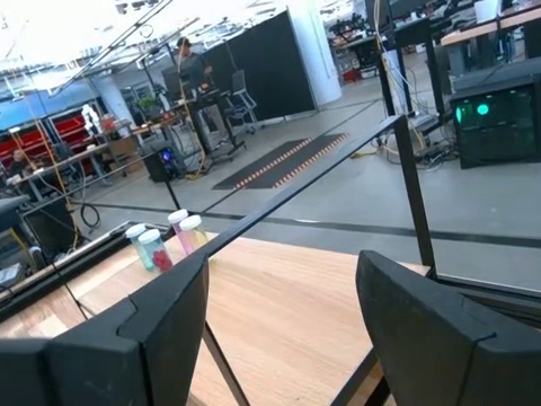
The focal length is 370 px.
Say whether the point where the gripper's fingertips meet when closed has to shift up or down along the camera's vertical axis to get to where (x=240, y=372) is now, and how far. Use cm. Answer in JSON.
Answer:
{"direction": "down", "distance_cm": 11.6}

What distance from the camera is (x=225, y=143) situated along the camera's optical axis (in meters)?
4.816

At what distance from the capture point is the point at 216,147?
4744mm

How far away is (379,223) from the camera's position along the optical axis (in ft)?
6.965

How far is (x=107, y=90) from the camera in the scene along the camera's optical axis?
4673mm

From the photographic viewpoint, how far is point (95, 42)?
14.137 feet

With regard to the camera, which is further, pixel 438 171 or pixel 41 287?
pixel 438 171

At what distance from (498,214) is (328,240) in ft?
2.799

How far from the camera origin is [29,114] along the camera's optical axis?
4212 millimetres

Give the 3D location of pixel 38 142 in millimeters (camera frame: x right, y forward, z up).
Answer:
(-2785, 4200, 725)

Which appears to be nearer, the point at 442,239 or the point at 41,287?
the point at 41,287

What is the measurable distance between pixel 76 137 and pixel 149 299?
5.073 m

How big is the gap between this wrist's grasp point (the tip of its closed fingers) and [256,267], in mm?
323

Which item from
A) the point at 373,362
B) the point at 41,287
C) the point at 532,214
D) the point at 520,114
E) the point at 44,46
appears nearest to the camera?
the point at 373,362

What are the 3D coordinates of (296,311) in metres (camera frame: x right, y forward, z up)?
(0.024, 0.337, -0.100)

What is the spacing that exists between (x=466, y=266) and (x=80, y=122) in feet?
14.903

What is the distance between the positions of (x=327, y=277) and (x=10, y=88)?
16.589 ft

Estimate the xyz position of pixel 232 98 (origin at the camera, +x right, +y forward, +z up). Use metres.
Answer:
(-0.500, 4.754, 1.359)

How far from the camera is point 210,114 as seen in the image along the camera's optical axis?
4649 millimetres

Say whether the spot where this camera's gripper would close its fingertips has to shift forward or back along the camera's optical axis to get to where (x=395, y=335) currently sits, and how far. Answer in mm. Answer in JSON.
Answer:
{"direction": "back", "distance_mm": 25}

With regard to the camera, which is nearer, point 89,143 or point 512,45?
point 512,45

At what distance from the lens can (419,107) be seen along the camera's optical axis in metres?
3.157

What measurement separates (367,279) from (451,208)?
7.168 ft

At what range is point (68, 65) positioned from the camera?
14.212ft

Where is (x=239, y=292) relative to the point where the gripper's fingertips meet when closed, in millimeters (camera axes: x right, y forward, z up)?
(-37, 280, -77)

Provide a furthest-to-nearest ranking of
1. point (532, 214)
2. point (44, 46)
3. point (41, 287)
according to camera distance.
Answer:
point (44, 46), point (532, 214), point (41, 287)

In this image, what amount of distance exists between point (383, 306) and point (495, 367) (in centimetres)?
3.4
